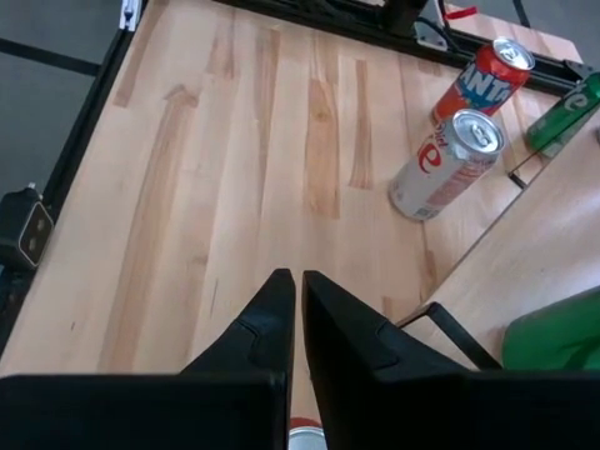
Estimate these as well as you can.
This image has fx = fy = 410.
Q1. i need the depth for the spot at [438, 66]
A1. Roughly 650 mm.

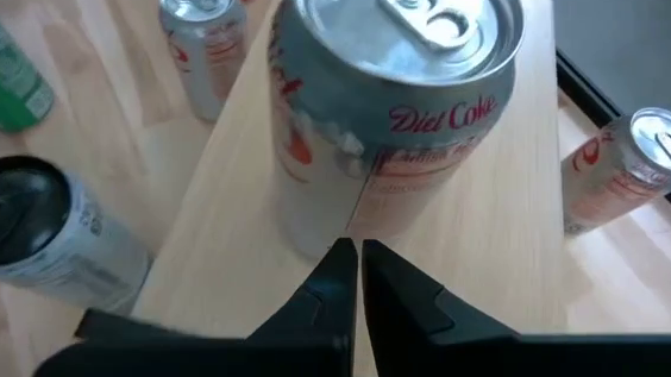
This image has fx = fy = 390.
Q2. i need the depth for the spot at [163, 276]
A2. Roughly 173 mm.

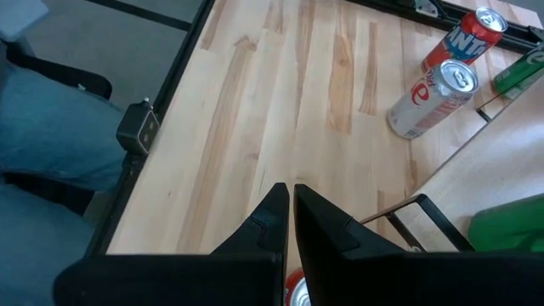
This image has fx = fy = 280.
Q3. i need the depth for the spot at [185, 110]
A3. Roughly 394 mm.

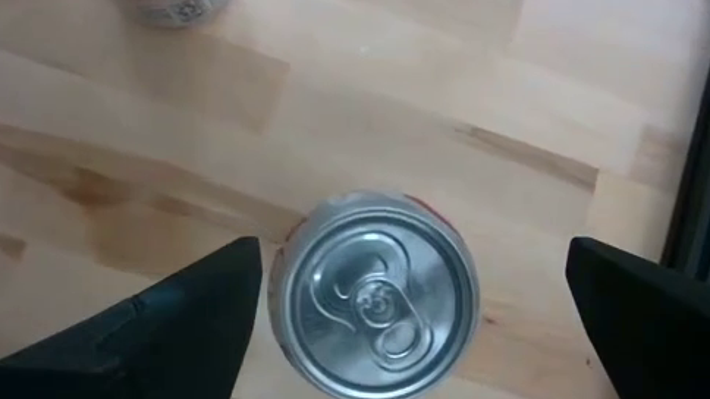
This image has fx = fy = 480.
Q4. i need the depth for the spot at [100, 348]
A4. Roughly 63 mm.

